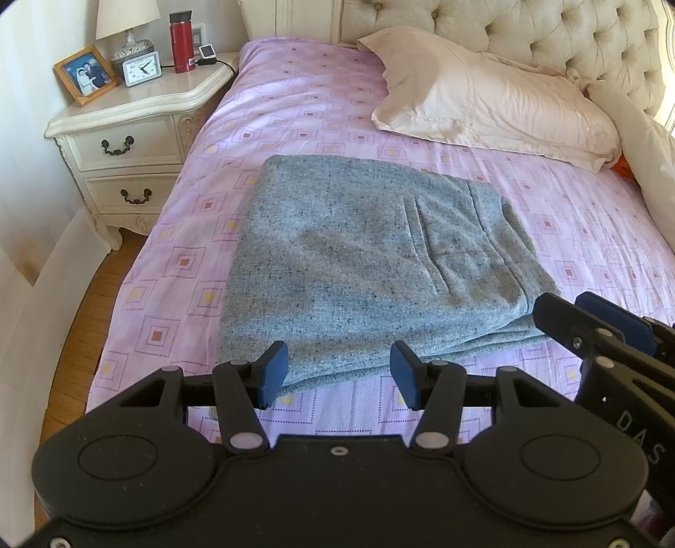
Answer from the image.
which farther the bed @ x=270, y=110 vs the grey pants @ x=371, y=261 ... The bed
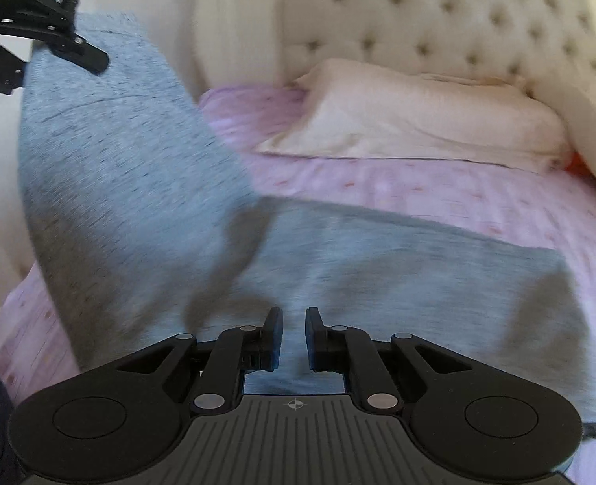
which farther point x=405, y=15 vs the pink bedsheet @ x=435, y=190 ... Point x=405, y=15
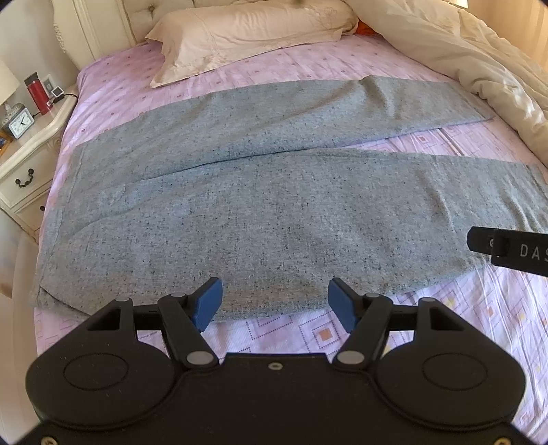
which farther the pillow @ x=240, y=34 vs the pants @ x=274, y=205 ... The pillow
